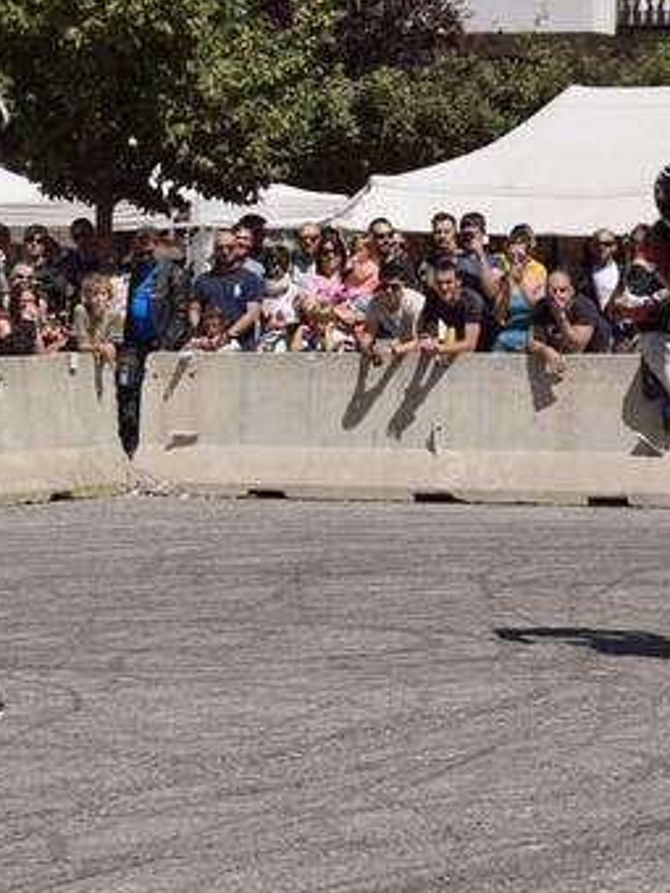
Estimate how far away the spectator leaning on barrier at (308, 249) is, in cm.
2332.8
